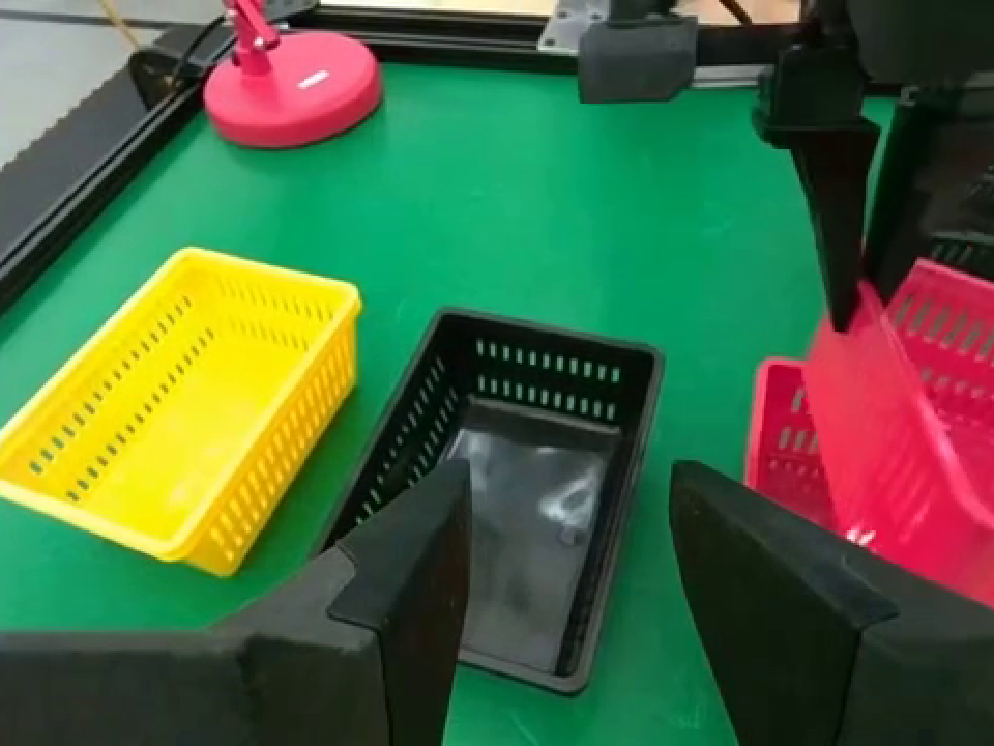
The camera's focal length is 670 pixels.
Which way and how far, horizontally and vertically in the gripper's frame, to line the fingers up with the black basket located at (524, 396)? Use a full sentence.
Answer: The sideways and vertical offset from the gripper's axis to the black basket located at (524, 396) is 0.3 centimetres to the left and 7.2 centimetres down.
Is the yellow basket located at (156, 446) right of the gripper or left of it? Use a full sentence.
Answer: The side of the gripper that the yellow basket located at (156, 446) is on is the left.
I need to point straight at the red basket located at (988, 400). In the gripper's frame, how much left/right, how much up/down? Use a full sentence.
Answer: To line the gripper up with the red basket located at (988, 400) in its own frame, it should move 17.9 centimetres to the right and 4.2 centimetres down.
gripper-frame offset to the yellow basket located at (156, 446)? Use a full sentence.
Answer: Measured from the fingertips in the gripper's own frame, the yellow basket located at (156, 446) lies 19.4 centimetres to the left, 9.6 centimetres down and 21.6 centimetres forward.
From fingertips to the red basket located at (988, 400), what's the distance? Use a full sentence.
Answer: From the fingertips, the distance to the red basket located at (988, 400) comes to 23.6 centimetres.
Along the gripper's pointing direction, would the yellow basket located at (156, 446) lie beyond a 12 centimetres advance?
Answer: Yep
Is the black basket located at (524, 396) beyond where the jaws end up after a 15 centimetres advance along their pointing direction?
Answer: Yep
